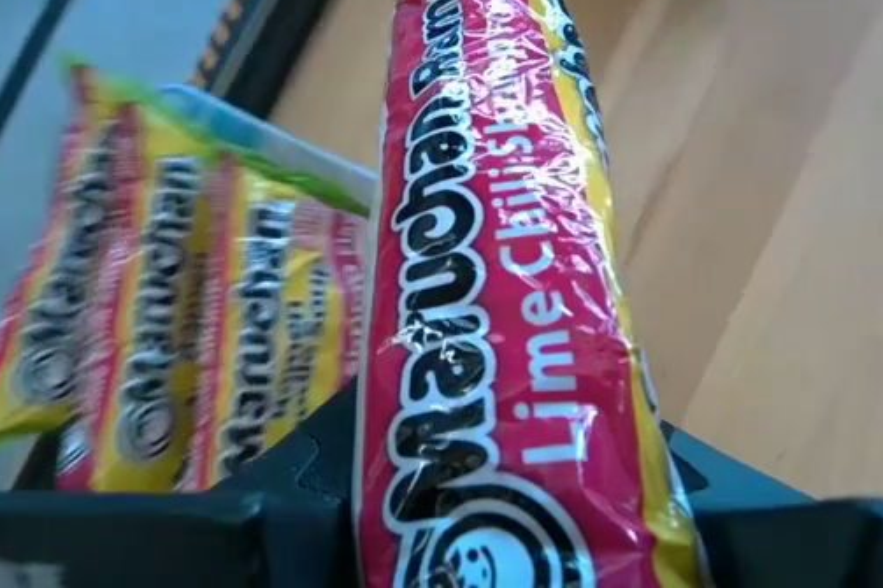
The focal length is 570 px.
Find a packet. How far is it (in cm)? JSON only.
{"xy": [18, 402], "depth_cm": 17.3}
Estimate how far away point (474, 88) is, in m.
0.082
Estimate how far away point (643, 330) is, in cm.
24.8
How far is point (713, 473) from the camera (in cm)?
6.3
